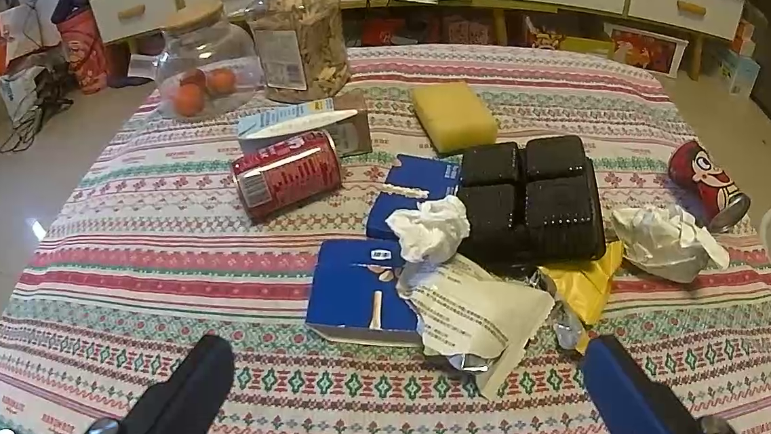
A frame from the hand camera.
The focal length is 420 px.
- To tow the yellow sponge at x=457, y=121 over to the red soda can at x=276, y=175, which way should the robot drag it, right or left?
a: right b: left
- b: left
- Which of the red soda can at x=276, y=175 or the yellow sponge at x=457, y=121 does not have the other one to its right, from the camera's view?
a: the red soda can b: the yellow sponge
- b: the yellow sponge
